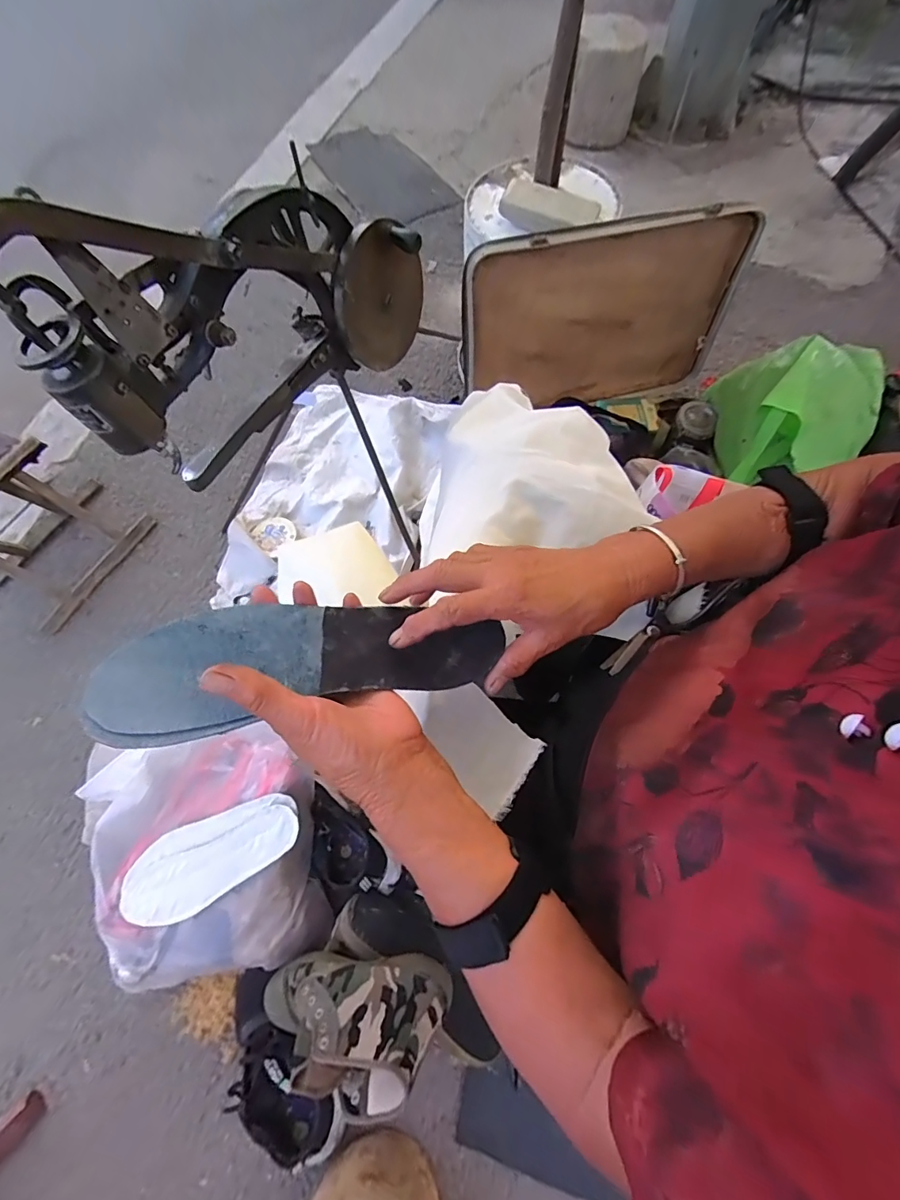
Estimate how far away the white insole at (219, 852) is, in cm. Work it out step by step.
Endpoints: (121, 917), (294, 799)
Real size: about 28.7 cm
Apparent size = sqrt((294 - 121)^2 + (917 - 799)^2) = 209 px
Focal length: about 470 px
Depth = focal length * real size / apparent size = 470 * 28.7 / 209 = 64.5 cm
